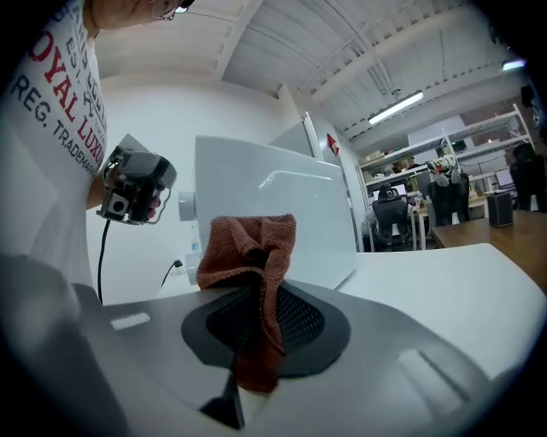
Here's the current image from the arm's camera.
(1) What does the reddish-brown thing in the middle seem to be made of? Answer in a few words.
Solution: soft towel-like fabric
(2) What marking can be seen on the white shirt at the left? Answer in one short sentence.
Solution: It has printed lettering in red and dark colours.
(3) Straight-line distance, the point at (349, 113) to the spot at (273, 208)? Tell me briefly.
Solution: Around 3.331 meters.
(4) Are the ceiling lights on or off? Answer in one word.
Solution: On
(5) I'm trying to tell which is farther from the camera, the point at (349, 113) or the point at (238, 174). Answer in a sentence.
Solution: The point at (349, 113) is farther.
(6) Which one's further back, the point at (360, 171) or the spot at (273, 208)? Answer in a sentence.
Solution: That would be the point at (360, 171).
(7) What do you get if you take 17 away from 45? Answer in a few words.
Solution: twenty-eight
